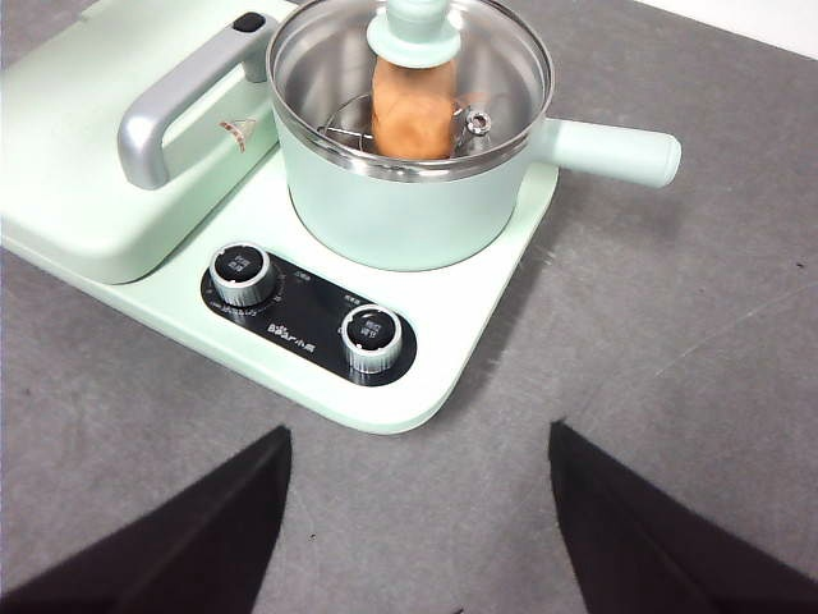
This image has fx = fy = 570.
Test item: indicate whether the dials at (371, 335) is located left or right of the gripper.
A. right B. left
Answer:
B.
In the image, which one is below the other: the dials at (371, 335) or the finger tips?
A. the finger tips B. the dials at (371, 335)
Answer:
A.
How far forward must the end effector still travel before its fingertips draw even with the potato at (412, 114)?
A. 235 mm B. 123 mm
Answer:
A.
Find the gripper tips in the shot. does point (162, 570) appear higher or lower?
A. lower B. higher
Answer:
A.
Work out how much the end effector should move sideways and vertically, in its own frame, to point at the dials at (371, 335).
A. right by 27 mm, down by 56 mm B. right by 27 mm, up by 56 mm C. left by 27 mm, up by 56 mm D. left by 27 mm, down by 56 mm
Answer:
D.
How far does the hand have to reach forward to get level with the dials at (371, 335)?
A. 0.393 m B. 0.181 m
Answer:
B.
